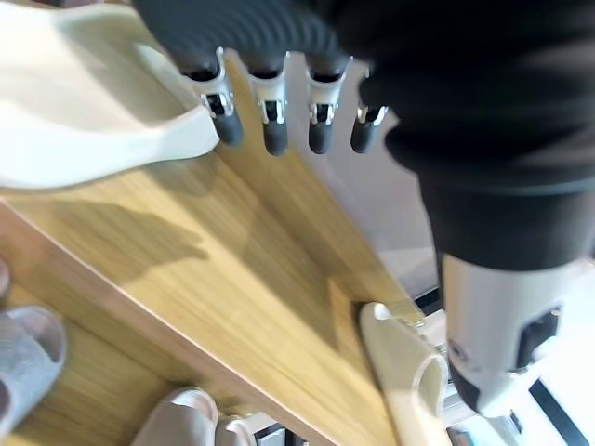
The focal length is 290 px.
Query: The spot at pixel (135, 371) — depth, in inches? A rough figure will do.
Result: 18 inches
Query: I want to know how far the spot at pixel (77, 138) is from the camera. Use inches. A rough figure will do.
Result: 6 inches
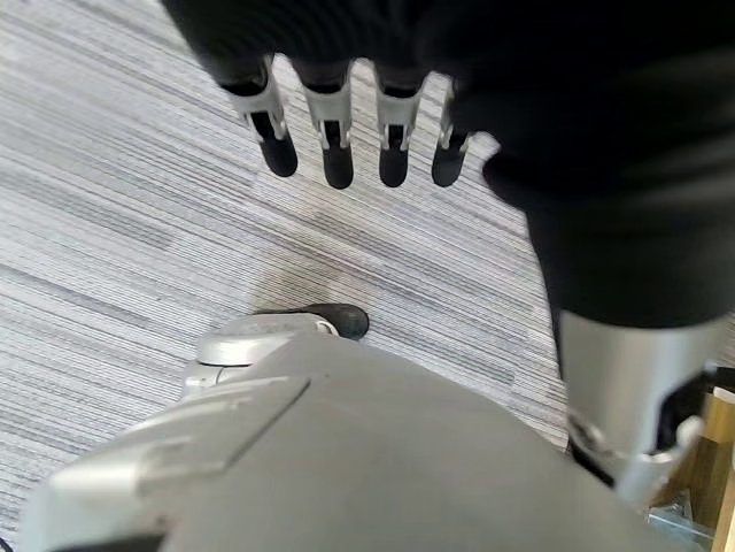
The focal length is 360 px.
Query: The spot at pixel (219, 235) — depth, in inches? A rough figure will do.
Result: 23 inches
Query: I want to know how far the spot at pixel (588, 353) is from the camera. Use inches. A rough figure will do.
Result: 3 inches
